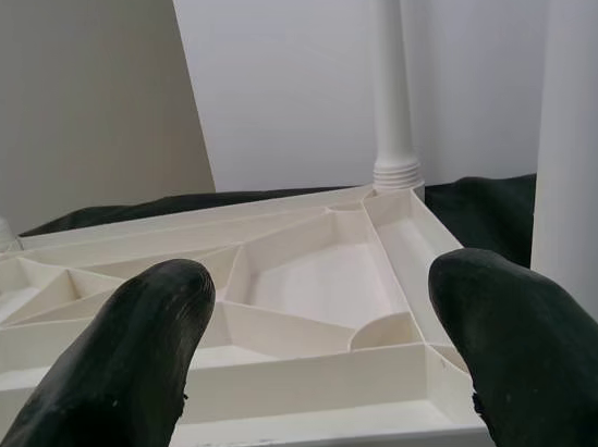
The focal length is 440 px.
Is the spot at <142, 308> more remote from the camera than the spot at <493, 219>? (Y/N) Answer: N.
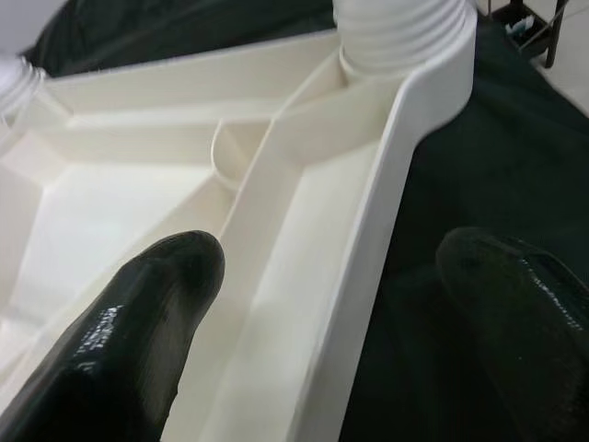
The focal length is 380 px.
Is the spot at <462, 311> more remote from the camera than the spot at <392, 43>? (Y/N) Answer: N.
